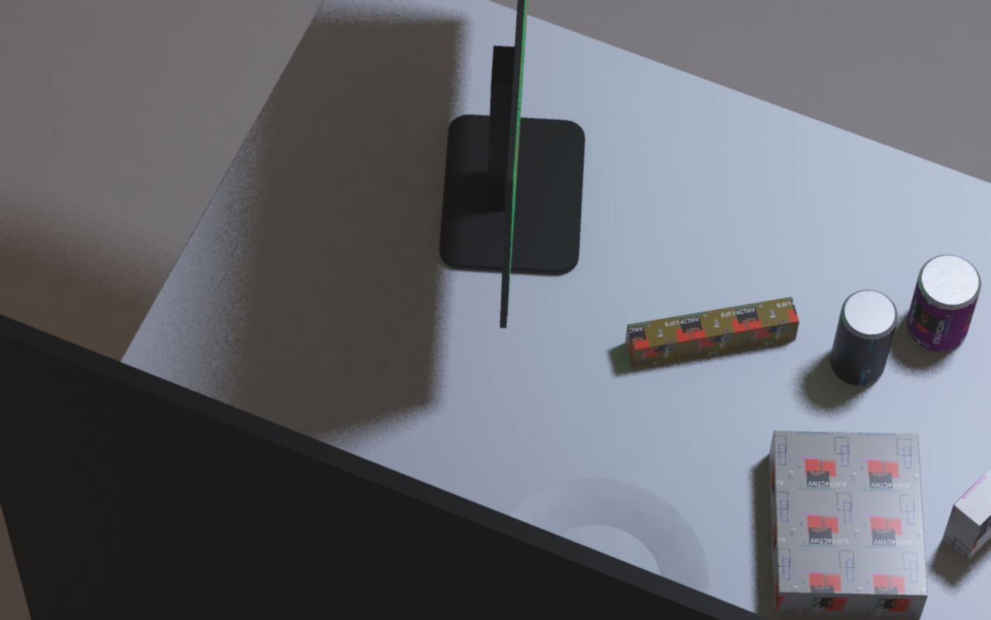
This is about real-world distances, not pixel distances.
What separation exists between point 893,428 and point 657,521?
1.021ft

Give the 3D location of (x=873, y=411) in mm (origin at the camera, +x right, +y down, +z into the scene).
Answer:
(447, 119, 3712)

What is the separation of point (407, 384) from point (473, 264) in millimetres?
177

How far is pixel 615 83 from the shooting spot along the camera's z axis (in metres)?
3.937

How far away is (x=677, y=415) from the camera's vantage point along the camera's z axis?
3.704m

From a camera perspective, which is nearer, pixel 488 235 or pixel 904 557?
pixel 904 557

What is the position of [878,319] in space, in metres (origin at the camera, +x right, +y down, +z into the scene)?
(0.443, 0.011, 3.633)

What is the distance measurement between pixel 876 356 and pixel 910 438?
106 mm

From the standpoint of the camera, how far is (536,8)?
5002 millimetres

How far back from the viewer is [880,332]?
3.625 metres

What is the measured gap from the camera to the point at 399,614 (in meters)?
3.318

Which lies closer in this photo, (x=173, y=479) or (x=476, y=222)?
(x=173, y=479)

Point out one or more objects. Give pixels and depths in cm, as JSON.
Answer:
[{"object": "can", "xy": [863, 337], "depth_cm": 362.5}]

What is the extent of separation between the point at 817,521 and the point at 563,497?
294 millimetres

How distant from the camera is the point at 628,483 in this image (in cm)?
363.8

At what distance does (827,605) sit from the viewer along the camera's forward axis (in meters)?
3.557

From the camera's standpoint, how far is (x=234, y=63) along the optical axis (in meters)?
4.938

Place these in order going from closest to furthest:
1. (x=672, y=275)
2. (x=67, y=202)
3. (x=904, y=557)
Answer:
(x=904, y=557)
(x=672, y=275)
(x=67, y=202)
